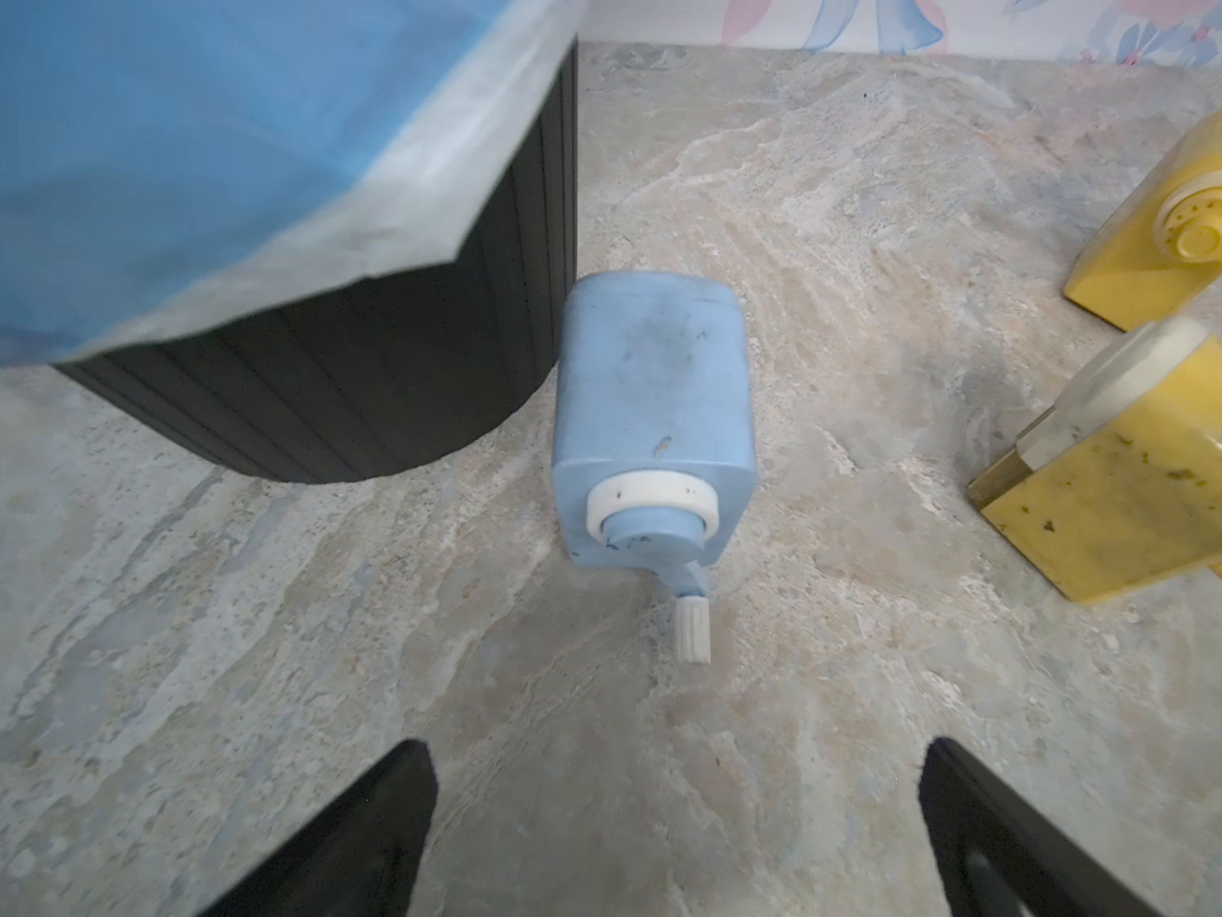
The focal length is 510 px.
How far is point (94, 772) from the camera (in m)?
0.147
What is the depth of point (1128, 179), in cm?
35.2
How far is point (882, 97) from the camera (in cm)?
36.6
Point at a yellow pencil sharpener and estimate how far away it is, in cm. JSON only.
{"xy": [1181, 466], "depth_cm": 15.0}
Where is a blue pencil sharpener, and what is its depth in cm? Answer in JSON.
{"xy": [656, 434], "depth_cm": 12.6}
